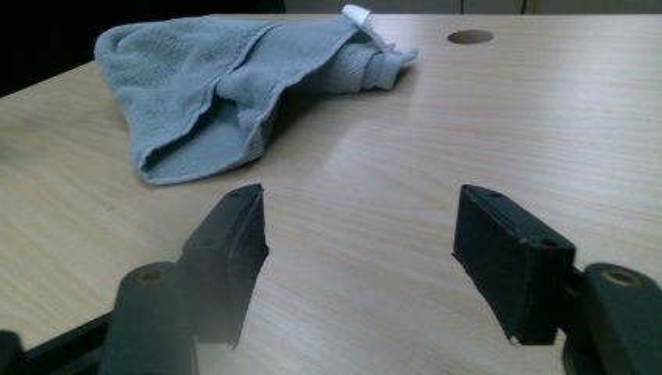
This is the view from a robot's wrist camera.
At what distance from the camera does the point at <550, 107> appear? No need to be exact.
I'd say 10 inches.
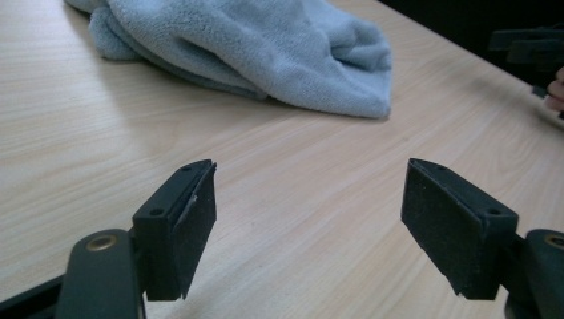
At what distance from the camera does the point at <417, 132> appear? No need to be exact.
I'd say 11 inches.
